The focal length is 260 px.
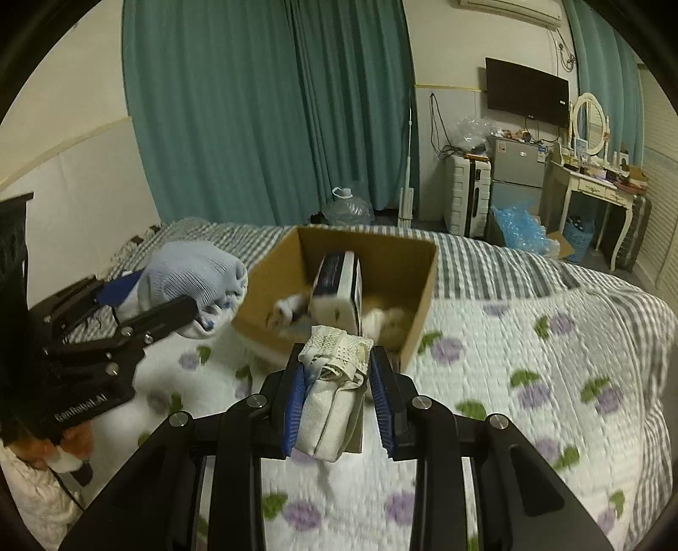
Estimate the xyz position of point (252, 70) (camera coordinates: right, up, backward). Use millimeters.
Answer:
(-536, 1352, -1167)

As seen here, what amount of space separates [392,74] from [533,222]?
1.511 metres

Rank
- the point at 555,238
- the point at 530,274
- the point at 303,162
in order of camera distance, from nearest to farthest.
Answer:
the point at 530,274 → the point at 555,238 → the point at 303,162

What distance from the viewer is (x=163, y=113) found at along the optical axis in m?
0.756

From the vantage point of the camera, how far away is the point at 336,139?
1989 millimetres

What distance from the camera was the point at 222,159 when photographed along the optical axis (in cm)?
117.6

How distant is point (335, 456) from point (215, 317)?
11.3 centimetres

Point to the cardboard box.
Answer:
(420, 296)

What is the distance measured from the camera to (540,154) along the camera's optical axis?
117.9 centimetres

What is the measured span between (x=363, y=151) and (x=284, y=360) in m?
2.118

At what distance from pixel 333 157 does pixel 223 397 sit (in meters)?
2.179

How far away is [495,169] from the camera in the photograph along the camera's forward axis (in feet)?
4.445

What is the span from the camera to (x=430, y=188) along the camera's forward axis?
1.956 meters

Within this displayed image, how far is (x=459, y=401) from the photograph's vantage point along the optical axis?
276mm

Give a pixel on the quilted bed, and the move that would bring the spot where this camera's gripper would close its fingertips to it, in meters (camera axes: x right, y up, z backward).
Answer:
(529, 382), offset (0.251, -0.092, -0.130)

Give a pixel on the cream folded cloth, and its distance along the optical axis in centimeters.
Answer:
[334, 382], 10.3 centimeters

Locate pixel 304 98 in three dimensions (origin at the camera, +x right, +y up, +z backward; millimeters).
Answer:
(-281, 1540, -1760)

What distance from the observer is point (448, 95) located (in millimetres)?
1454

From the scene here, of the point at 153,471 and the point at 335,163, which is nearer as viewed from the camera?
the point at 153,471

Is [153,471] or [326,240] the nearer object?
[153,471]
